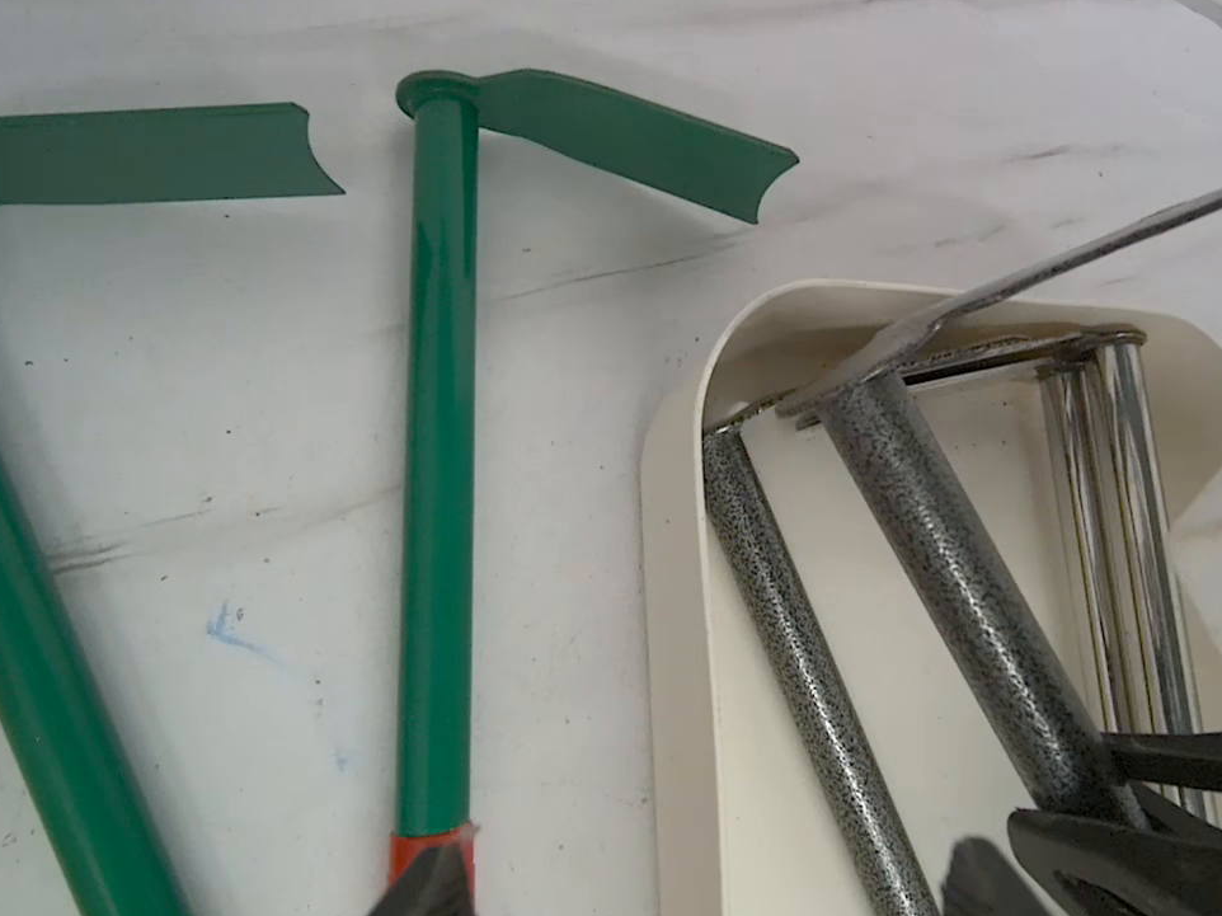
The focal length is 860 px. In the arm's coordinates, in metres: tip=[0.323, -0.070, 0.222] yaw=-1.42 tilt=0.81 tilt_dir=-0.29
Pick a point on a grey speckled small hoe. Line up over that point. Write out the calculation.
Grey speckled small hoe: pixel (969, 577)
Going straight down, the gripper lands at: (426, 720)
Gap right in the picture ≈ 0.109 m
Gap up in the picture ≈ 0.036 m
Picture right, in the arm's axes = (cos(yaw), sin(yaw)) = (cos(-1.42), sin(-1.42)) = (0.150, -0.989)
Picture up, in the arm's axes = (-sin(yaw), cos(yaw)) = (0.989, 0.150)
Move = gap right × picture right + gap up × picture up = 0.109 × (0.150, -0.989) + 0.036 × (0.989, 0.150) = (0.052, -0.102) m
Goal = tip + move = (0.323, -0.070) + (0.052, -0.102) = (0.375, -0.172) m
Distance to move = √(0.052² + (-0.102)²) = 0.114 m
Lined up already (within 0.02 m)? 0.114 ≥ 0.02, so no
